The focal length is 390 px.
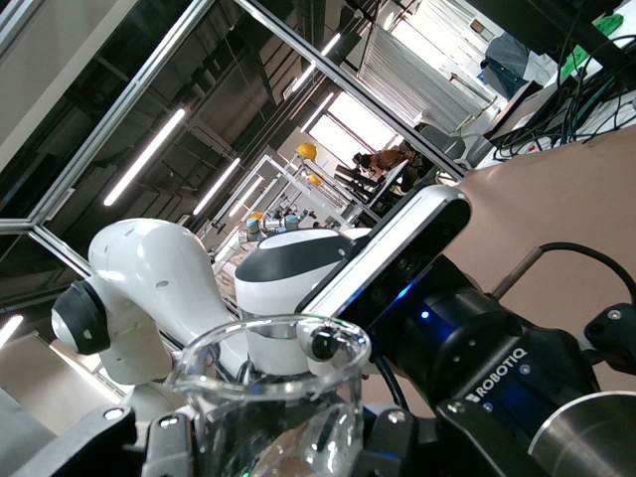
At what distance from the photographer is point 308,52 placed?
4.461ft

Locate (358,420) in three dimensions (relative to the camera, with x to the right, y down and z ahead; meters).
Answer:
(0.011, 0.052, 0.110)

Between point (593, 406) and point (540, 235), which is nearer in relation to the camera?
point (593, 406)

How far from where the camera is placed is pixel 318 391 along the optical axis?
0.352 ft

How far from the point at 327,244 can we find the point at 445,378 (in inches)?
5.40

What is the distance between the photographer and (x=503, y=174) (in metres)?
1.061

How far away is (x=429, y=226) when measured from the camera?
19.6cm

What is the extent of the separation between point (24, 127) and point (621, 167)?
303.1 cm

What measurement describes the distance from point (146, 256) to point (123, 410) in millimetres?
358

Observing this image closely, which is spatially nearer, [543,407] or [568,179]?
[543,407]

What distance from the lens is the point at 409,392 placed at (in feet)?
2.231

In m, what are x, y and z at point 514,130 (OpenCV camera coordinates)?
(0.563, -0.318, 1.108)

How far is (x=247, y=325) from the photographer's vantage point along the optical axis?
0.489 ft

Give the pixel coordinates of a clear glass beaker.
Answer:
(273, 403)

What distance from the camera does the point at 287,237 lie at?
320 millimetres

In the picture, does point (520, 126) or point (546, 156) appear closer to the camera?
point (546, 156)

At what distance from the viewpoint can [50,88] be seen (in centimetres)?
239.1

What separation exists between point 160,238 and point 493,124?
1.262m
